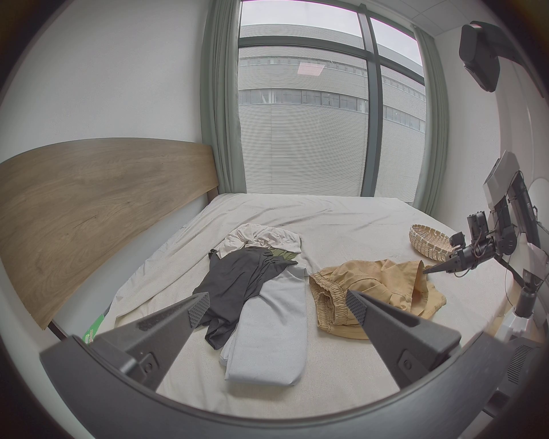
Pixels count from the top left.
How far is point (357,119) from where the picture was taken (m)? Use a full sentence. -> The photo places point (357,119) at a depth of 1.26 metres.
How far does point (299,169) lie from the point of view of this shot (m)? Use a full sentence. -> The range from the camera to point (299,169) is 1.45 metres.
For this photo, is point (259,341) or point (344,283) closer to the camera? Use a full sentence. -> In this photo, of point (259,341) and point (344,283), the one closer to the camera is point (259,341).
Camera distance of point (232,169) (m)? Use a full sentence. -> The camera sees point (232,169) at a depth of 1.30 metres.
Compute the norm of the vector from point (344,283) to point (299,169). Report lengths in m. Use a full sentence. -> The estimated distance from point (299,169) to point (344,283) is 1.32 metres.
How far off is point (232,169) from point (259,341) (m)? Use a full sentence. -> A straight line from point (259,341) to point (232,169) would be 1.32 metres long.
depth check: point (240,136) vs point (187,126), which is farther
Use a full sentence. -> Ranking point (240,136) and point (187,126) by depth, the farther comes out as point (240,136).
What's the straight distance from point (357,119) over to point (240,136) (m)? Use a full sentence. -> The distance from point (357,119) to point (240,136) is 1.22 metres.
